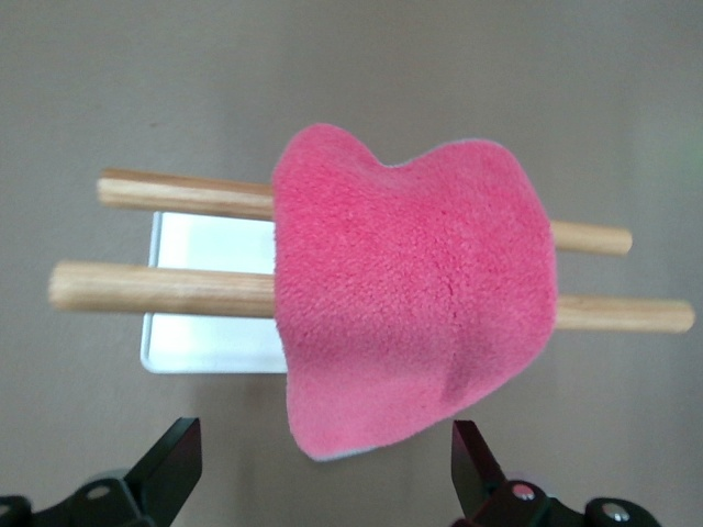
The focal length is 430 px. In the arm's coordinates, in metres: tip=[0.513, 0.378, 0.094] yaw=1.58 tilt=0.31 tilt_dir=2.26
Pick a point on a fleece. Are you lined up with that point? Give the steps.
Fleece: at (415, 282)
Spot straight below the gripper: (328, 429)
Gap right in the picture: about 0.020 m
Gap up in the picture: about 0.054 m
Picture right, in the arm's axes = (cos(yaw), sin(yaw)) = (cos(1.58), sin(1.58)) = (-0.009, 1.000)
Picture up, in the arm's axes = (-sin(yaw), cos(yaw)) = (-1.000, -0.009)
Move = gap right * picture right + gap up * picture up = 0.020 * (-0.009, 1.000) + 0.054 * (-1.000, -0.009) = (-0.054, 0.020) m
Goal = tip + move = (0.513, 0.378) + (-0.054, 0.020) = (0.459, 0.398) m
Distance to move = sqrt((-0.054)^2 + 0.020^2) = 0.058 m
Lined up (within 0.02 m)? 0.058 >= 0.02, so no
